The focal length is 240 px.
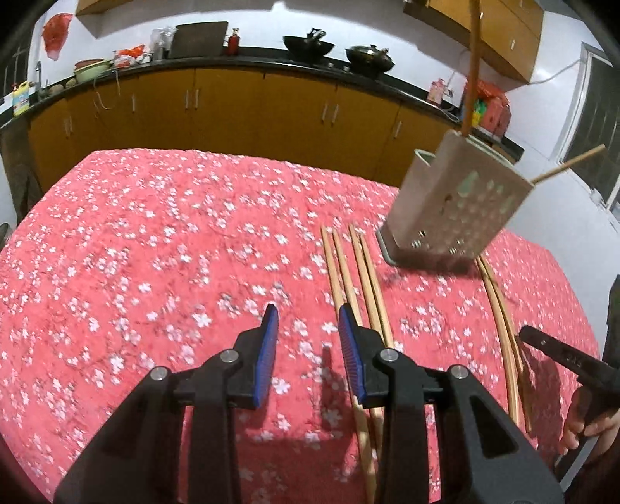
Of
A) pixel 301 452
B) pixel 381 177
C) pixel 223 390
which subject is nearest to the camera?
pixel 223 390

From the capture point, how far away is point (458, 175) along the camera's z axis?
152 mm

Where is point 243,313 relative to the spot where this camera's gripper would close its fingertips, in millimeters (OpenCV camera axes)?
(-46, 8, 29)

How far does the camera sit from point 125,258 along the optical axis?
0.161 metres

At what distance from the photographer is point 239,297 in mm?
168

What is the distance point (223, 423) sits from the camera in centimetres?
4.7

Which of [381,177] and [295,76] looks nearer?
[295,76]

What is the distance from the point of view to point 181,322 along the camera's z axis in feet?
0.465

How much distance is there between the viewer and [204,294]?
16.2 cm

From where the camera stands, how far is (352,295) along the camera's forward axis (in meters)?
0.188

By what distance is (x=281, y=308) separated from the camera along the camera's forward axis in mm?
170

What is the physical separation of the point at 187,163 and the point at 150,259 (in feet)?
0.572

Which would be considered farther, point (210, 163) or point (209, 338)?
point (210, 163)

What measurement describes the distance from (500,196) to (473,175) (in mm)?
52

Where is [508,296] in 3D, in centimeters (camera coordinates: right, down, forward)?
(28.2, 6.1, 24.5)

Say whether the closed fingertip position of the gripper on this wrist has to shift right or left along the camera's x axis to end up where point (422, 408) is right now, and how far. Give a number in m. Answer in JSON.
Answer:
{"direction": "right", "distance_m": 0.033}

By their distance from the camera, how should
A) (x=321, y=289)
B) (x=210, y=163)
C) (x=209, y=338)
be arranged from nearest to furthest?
1. (x=209, y=338)
2. (x=321, y=289)
3. (x=210, y=163)

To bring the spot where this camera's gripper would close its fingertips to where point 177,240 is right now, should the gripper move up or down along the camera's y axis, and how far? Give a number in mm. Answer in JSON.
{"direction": "up", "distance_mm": 46}

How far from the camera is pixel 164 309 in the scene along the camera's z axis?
144 mm

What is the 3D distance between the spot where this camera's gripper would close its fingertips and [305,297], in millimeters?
52

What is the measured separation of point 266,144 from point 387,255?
1.202 m

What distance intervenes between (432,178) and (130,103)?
1.569 meters

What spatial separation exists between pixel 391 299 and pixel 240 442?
16.4 centimetres

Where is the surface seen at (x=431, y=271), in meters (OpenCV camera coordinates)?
(0.134, 0.020, 0.238)

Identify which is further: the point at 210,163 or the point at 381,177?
the point at 381,177

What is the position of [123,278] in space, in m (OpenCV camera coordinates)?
(-0.149, 0.021, 0.147)

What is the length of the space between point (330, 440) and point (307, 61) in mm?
1541
